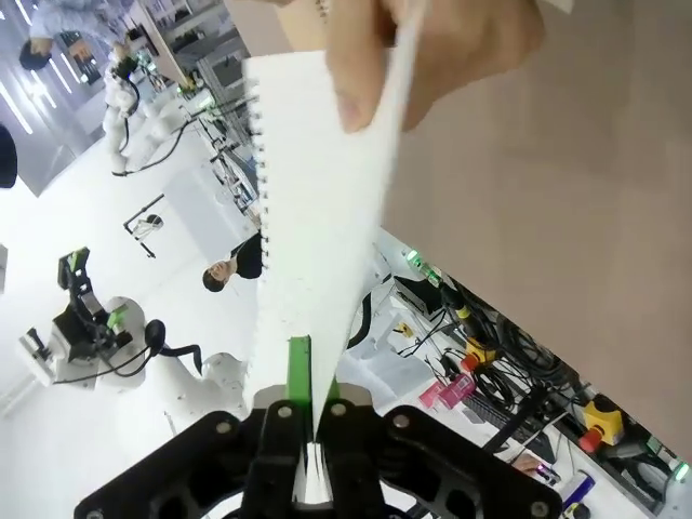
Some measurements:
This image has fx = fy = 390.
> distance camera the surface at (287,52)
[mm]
527 mm or so.
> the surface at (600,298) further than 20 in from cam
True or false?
false
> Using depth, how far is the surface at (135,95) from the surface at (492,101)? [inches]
It's about 83.4 in.
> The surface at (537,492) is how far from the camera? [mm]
Depth: 74 mm.
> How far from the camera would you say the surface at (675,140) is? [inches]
Roughly 6.2 in from the viewpoint.
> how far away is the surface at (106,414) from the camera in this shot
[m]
That's 3.000 m.
